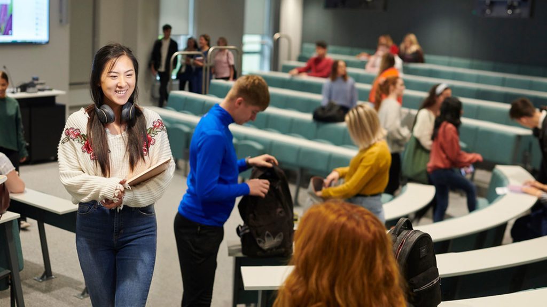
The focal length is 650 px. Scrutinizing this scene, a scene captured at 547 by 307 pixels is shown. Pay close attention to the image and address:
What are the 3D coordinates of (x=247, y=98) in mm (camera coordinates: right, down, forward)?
(-131, -277, 3295)

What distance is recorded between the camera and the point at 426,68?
587 inches

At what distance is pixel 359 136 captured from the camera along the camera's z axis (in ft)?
14.2

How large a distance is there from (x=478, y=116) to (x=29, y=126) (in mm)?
6523

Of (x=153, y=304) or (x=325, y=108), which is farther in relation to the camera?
(x=325, y=108)

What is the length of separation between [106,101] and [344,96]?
6.44 metres

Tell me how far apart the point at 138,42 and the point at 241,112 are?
10.4 meters

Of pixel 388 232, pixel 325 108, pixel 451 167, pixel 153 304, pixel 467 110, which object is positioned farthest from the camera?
pixel 467 110

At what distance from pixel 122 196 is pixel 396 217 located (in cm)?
306

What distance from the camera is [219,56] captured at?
12156mm

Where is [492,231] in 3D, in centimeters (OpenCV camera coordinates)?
(179, 64, 533)

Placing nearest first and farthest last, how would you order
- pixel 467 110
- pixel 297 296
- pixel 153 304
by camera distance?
pixel 297 296
pixel 153 304
pixel 467 110

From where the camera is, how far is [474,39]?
1706cm

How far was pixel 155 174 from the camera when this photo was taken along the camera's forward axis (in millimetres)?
2531

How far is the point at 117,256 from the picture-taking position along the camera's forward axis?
2.50 metres

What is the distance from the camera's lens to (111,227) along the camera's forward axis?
2.47m

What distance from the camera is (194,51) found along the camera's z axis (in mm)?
12547

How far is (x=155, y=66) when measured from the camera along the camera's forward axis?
12773 millimetres

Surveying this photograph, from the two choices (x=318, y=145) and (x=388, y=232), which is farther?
(x=318, y=145)

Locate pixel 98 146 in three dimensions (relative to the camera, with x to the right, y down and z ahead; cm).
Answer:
(-67, -3, 247)

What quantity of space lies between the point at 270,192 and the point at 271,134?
462 cm

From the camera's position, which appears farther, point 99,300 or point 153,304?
point 153,304

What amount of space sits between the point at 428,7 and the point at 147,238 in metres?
16.6
